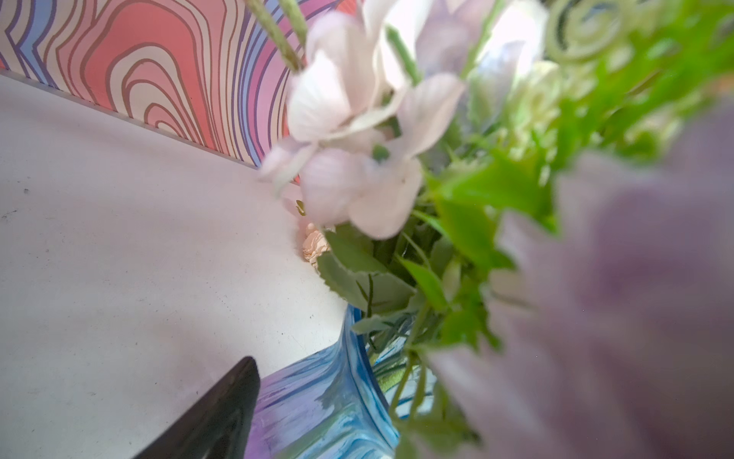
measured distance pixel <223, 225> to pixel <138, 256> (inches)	4.4
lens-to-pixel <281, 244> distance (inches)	17.1
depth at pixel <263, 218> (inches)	17.5
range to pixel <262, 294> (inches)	13.8
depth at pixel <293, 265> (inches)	16.6
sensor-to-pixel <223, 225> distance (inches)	14.9
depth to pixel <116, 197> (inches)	11.8
